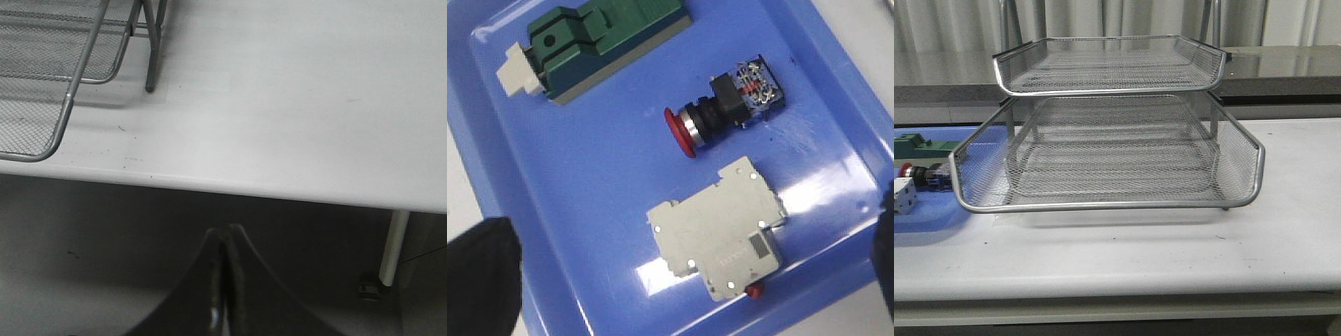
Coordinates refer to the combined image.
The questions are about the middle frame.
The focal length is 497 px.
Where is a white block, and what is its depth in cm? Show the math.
Location: (716, 240)
Edges: (668, 268), (781, 203)
Size in the image = √((781 - 668)² + (268 - 203)²) = 130 px
Actual size ≈ 7.7 cm
Depth = focal length · actual size / size in the image = 497 · 7.7 / 130 = 29.4 cm
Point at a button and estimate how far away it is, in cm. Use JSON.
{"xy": [721, 110], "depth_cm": 31.7}
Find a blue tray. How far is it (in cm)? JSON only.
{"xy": [463, 31], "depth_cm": 40.1}
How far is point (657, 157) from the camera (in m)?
0.349
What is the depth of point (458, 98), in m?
0.371
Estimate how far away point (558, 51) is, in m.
0.335
